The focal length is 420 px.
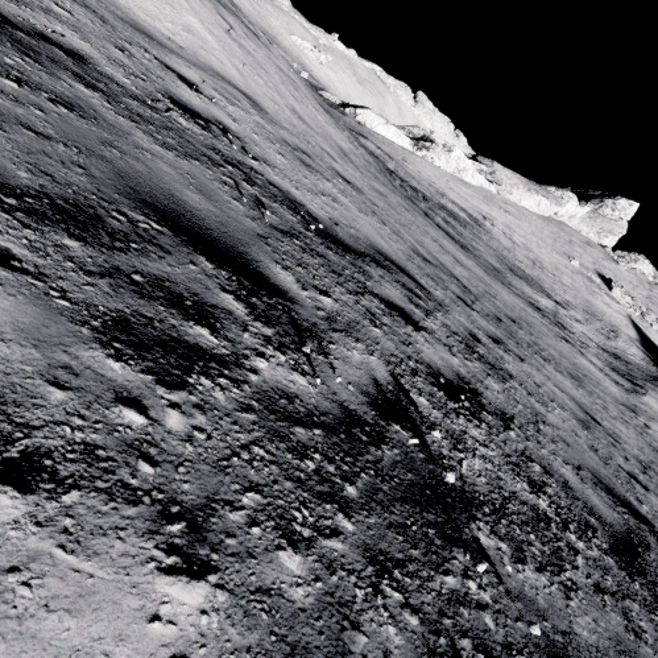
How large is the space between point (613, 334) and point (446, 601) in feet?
97.7

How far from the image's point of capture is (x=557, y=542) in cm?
294

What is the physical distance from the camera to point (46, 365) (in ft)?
3.84

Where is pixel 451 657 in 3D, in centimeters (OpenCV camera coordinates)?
(41, 110, 139)

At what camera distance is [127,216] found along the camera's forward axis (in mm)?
2164

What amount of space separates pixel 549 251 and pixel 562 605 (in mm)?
33297

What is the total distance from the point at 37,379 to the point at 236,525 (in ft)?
2.31

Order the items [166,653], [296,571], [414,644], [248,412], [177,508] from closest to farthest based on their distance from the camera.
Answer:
1. [166,653]
2. [177,508]
3. [296,571]
4. [414,644]
5. [248,412]

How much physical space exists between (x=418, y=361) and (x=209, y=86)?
5011 mm

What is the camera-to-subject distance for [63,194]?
76.0 inches

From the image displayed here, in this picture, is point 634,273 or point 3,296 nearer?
point 3,296

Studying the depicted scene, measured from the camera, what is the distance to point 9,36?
10.0ft

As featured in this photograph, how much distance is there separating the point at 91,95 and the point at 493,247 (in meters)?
22.8

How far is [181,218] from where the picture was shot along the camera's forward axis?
8.52 feet

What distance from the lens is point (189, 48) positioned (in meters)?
7.01

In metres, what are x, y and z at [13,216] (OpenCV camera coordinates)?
(-1.23, -0.43, 1.58)

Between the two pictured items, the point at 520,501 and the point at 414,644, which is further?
the point at 520,501

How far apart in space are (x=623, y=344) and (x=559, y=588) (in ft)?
91.6

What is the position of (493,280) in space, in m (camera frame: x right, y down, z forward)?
(5.72, -1.66, 15.45)

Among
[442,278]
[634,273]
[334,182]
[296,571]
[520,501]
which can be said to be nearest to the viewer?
[296,571]

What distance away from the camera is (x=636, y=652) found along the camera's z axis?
2427 millimetres

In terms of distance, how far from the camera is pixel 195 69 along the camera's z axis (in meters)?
6.20

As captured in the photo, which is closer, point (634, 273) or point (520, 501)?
point (520, 501)
